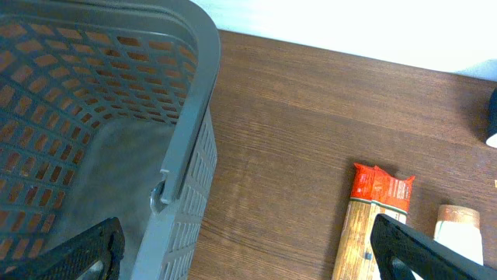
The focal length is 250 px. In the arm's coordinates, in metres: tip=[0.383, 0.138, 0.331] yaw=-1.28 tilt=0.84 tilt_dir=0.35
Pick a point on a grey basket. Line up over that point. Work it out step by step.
Grey basket: at (109, 63)
Spot straight below the gripper: (262, 238)
Gap right in the picture ≈ -0.184 m
Gap up in the picture ≈ 0.200 m
Picture right, in the arm's axes = (cos(yaw), sin(yaw)) = (cos(-1.28), sin(-1.28)) = (0.287, -0.958)
Picture up, in the arm's axes = (-sin(yaw), cos(yaw)) = (0.958, 0.287)
Move = gap right * picture right + gap up * picture up = -0.184 * (0.287, -0.958) + 0.200 * (0.958, 0.287) = (0.139, 0.234) m
Goal = tip + move = (0.383, 0.138) + (0.139, 0.234) = (0.522, 0.372) m
Distance to move = sqrt(0.139^2 + 0.234^2) = 0.272 m
Already lined up (within 0.02 m)? 0.272 >= 0.02, so no
